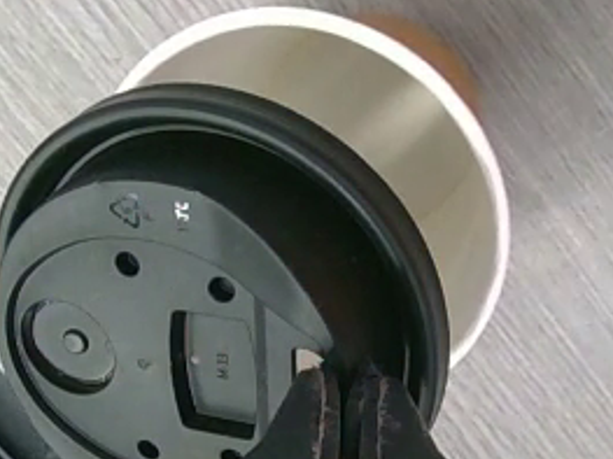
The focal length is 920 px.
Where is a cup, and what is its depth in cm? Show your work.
Pixel: (374, 80)
Edges: (222, 16), (507, 253)
Apparent size = √((507 - 222)² + (253 - 16)²) = 371 px
Physical size ≈ 7.1 cm
Depth = focal length × physical size / apparent size = 920 × 7.1 / 371 = 17.6 cm
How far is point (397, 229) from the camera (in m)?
0.15
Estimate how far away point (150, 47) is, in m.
0.27
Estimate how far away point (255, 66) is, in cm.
16.3
